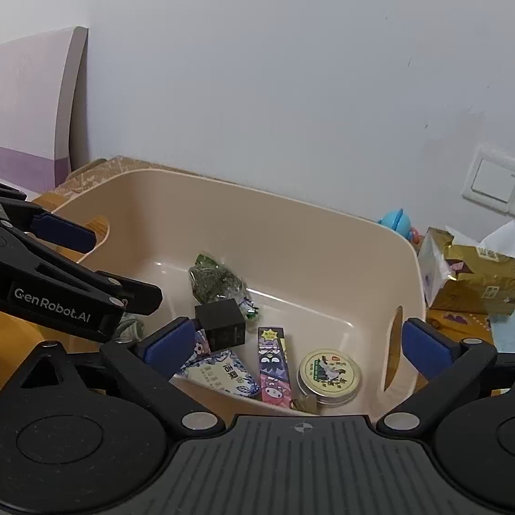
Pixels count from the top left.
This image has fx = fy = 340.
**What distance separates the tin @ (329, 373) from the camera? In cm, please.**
27.1

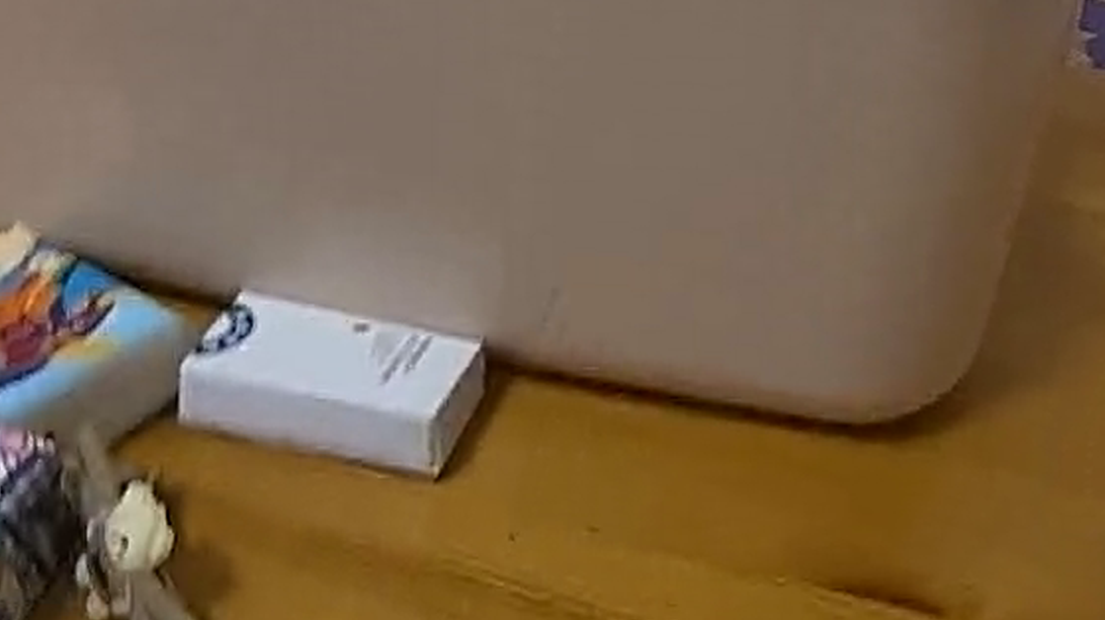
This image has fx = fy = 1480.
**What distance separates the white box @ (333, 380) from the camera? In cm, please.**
30.4

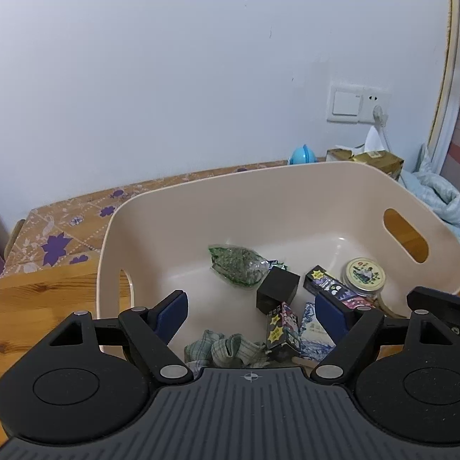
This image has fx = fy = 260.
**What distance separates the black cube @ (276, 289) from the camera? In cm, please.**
25.8

